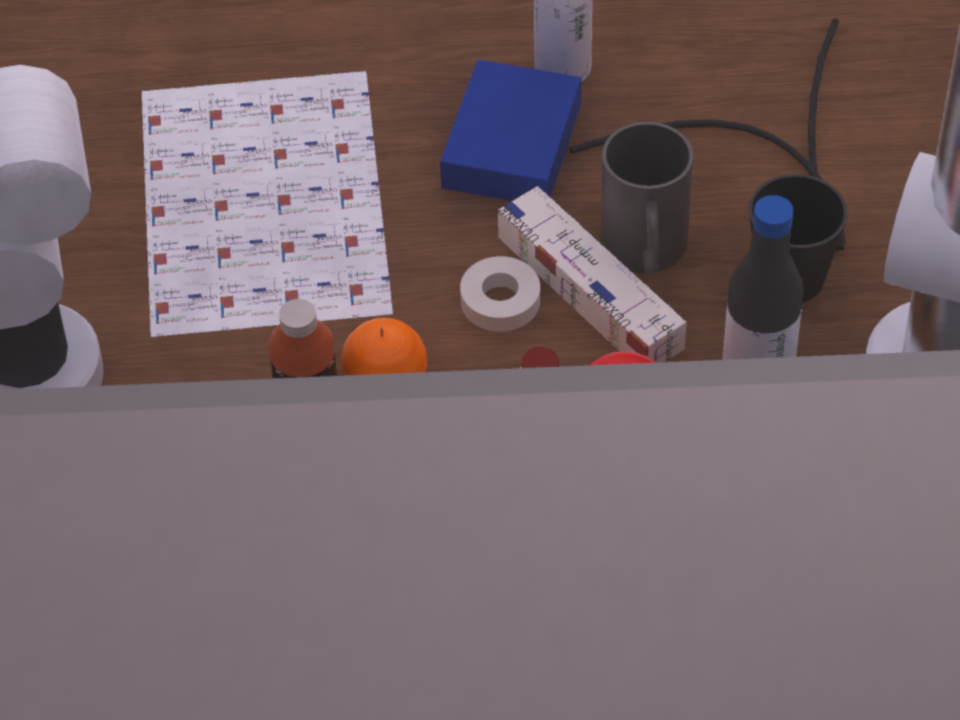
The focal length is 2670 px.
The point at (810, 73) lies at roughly 2.49 metres from the camera.
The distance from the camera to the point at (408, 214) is 2.39 metres.
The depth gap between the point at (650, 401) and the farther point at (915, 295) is 0.52 metres.
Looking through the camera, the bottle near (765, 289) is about 2.12 metres away.
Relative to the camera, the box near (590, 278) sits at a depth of 2.29 metres.
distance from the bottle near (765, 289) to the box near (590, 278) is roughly 0.22 metres
